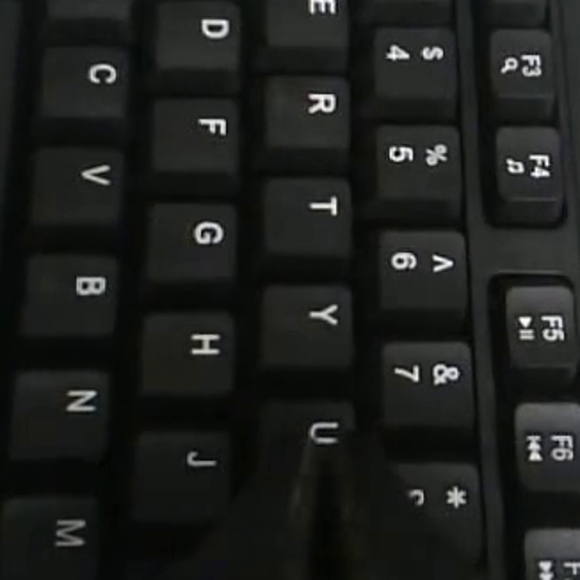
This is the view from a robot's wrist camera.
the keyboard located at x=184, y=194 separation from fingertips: 6.2 centimeters
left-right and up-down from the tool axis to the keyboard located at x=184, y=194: left 2.3 centimeters, up 3.8 centimeters
